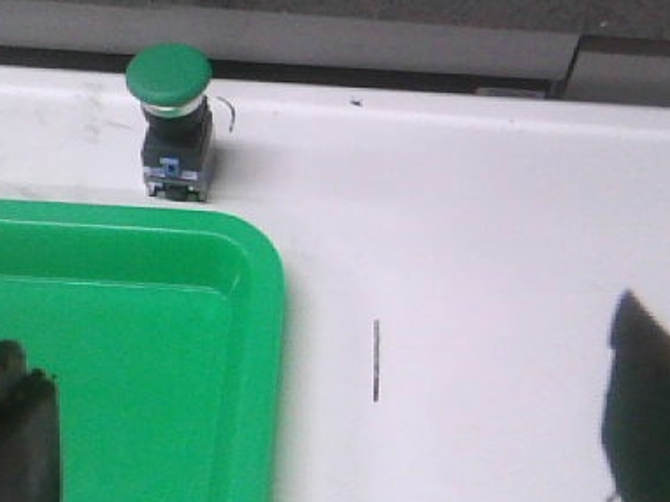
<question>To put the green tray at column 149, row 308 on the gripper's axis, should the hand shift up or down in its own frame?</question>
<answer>down</answer>
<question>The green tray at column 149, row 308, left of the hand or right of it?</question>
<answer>left</answer>
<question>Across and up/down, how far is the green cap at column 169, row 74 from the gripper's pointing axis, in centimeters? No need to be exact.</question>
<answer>left: 7, down: 3</answer>
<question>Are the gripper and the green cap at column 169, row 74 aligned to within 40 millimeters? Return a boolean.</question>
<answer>False</answer>
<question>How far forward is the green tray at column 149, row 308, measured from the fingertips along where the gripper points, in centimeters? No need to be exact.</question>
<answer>24</answer>
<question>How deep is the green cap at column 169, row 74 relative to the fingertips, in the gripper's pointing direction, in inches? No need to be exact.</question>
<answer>11</answer>
